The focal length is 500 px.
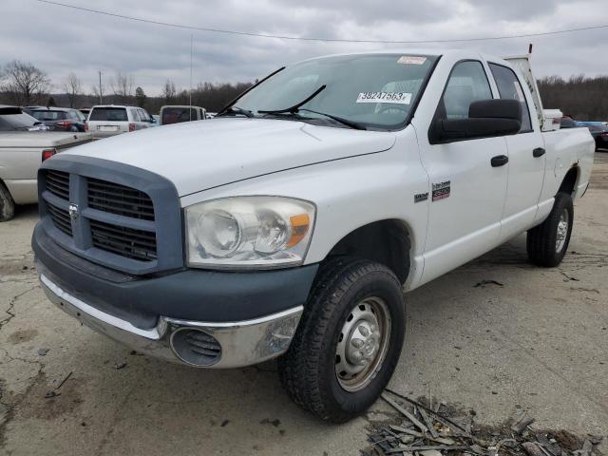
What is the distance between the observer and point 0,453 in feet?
7.34

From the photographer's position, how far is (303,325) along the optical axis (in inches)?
83.2

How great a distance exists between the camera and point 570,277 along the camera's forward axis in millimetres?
4633

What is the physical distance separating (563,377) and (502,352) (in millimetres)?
384

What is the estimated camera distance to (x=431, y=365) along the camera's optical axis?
9.89 feet

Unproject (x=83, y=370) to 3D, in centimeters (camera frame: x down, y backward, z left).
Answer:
(84, -292, 130)

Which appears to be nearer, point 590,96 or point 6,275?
point 6,275

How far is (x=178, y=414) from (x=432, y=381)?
142cm

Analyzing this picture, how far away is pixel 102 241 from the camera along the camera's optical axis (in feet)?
7.21

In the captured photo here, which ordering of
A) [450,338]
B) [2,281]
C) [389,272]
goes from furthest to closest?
[2,281] > [450,338] > [389,272]

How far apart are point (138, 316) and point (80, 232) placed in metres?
0.52

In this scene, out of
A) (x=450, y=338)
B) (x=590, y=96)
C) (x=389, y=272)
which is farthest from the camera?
(x=590, y=96)

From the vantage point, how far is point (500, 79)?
380cm

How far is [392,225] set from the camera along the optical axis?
268 centimetres

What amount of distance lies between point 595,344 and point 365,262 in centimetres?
201

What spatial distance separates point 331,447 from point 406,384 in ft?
2.28

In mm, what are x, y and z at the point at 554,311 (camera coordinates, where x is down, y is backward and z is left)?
(645, -3840, -1941)

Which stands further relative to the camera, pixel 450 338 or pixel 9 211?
pixel 9 211

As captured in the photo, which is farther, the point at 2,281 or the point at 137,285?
the point at 2,281

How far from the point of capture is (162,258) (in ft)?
6.22

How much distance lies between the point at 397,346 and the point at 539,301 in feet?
6.64

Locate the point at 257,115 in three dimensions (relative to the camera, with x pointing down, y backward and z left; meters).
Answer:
(-0.74, -3.24, 0.30)

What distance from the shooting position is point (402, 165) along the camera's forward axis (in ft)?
8.48
